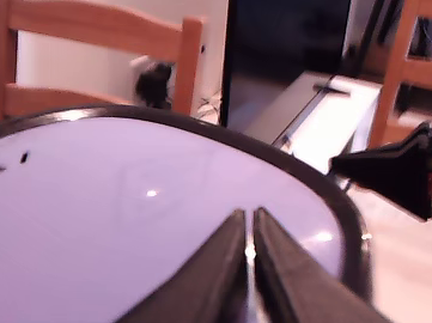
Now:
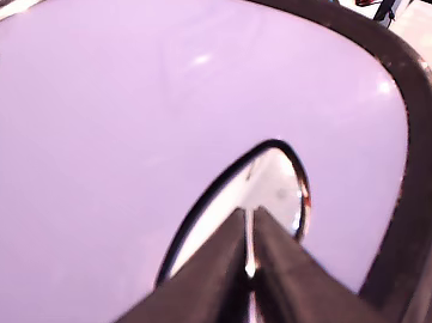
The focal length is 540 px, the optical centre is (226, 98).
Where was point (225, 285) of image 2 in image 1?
on the gripper
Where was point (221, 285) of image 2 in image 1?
on the gripper
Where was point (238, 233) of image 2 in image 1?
on the gripper
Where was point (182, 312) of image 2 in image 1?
on the gripper
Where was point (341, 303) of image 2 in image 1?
on the gripper
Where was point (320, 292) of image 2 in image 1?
on the gripper
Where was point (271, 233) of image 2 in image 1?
on the gripper
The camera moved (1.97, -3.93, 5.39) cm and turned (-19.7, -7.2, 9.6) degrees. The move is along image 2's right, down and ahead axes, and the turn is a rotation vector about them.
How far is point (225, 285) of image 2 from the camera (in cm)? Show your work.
In image 1: it moves with the camera, so can't triangulate
Depth ≈ 9.4 cm
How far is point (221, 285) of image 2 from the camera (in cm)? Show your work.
In image 1: it moves with the camera, so can't triangulate
Depth ≈ 9.3 cm
